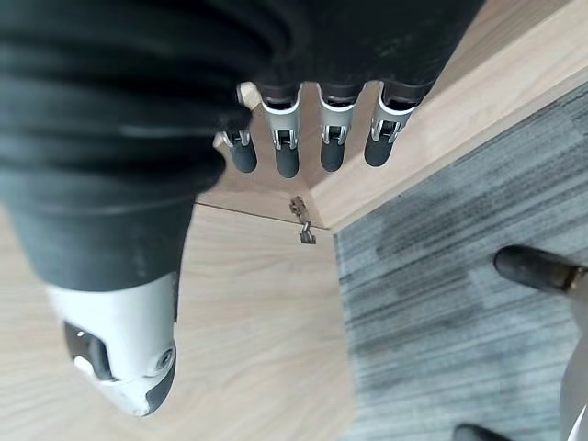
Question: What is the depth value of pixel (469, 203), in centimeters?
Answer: 55.2

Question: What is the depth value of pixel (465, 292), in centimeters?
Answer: 54.7

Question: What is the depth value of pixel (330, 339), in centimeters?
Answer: 57.5

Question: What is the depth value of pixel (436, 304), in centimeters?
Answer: 57.4

